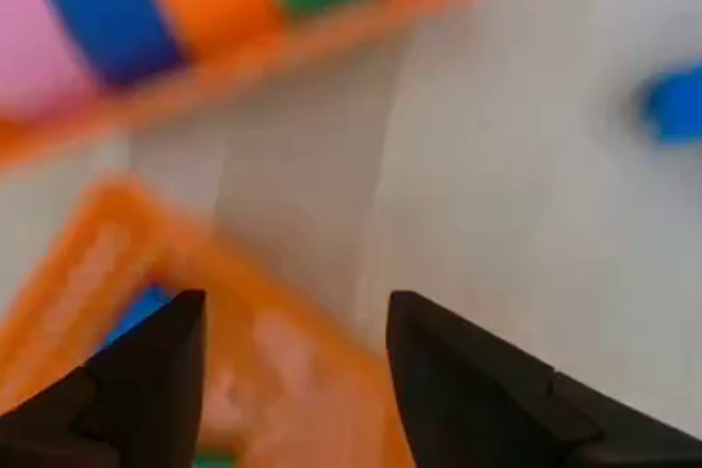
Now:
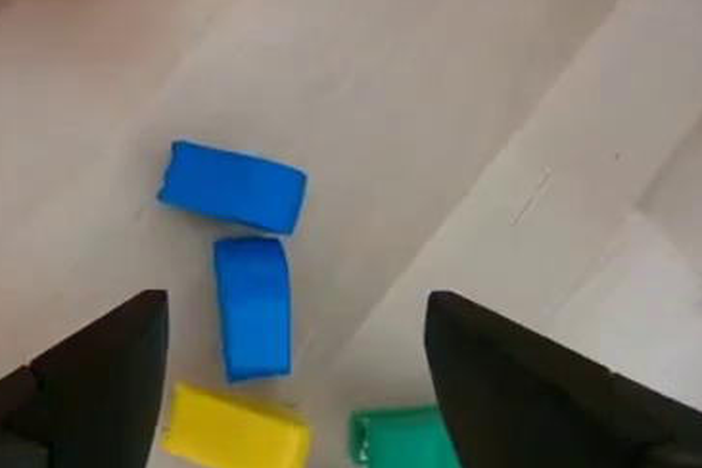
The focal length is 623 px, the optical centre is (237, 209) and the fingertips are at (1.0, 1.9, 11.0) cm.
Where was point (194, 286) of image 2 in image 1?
out of view
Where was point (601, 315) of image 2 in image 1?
out of view
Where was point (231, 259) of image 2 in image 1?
out of view
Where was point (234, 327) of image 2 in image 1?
out of view
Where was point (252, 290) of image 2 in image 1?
out of view
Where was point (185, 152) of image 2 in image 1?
[676, 87]
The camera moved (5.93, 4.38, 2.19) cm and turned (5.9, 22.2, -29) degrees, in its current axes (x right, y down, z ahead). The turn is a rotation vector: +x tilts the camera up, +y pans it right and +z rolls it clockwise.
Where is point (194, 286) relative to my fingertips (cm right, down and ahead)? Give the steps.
Same point in image 1: out of view, so can't triangulate
Depth ≈ 18.4 cm
Right of the camera = (x - centre x) × depth / focal length = (194 - 237) × 18.4 / 623 = -1.3 cm
Down from the camera = (y - centre y) × depth / focal length = (286 - 209) × 18.4 / 623 = 2.3 cm
Offset = (right, down, depth) - fingertips = (-1.3, 2.3, 18.4) - (1.0, 1.9, 11.0) = (-2.3, 0.4, 7.4) cm
Would closing now pinch that exact spot? no
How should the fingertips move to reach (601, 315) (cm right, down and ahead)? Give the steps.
Same point in image 1: out of view, so can't triangulate
Depth ≈ 20.4 cm
Right of the camera = (x - centre x) × depth / focal length = (601 - 237) × 20.4 / 623 = 11.9 cm
Down from the camera = (y - centre y) × depth / focal length = (315 - 209) × 20.4 / 623 = 3.5 cm
Offset = (right, down, depth) - fingertips = (11.9, 3.5, 20.4) - (1.0, 1.9, 11.0) = (10.9, 1.6, 9.4) cm
Would closing now pinch that exact spot? no
